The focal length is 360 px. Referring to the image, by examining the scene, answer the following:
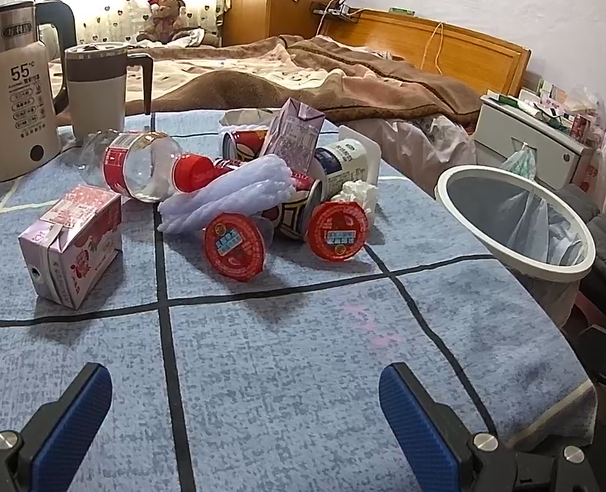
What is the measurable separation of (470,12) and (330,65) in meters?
0.821

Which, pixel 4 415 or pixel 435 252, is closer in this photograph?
pixel 4 415

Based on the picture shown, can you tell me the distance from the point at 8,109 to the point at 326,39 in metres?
1.994

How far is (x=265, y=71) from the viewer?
1348 mm

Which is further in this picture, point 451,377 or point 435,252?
point 435,252

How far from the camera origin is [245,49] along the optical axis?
1869 mm

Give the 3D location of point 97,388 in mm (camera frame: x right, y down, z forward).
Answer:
(-61, 43, 89)

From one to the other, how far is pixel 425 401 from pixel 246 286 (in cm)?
16.2

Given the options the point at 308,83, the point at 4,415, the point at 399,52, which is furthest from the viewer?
the point at 399,52

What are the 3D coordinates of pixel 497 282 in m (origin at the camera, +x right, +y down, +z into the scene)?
(0.176, 0.029, 0.285)

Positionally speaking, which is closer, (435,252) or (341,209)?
(341,209)

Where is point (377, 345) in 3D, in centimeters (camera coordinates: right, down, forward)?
(4.7, 6.0, 21.0)

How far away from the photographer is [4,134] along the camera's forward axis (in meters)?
0.291

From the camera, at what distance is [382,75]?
1.422m

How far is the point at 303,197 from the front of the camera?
0.853ft

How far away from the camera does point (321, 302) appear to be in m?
0.233

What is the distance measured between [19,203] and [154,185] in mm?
163

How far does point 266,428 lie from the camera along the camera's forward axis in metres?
0.154

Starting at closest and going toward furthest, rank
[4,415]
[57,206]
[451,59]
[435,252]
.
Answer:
[4,415] → [57,206] → [435,252] → [451,59]

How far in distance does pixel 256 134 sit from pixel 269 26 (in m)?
2.128

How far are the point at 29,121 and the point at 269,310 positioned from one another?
0.368 m

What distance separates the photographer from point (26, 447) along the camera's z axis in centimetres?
5.2

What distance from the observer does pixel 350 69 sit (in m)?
1.471
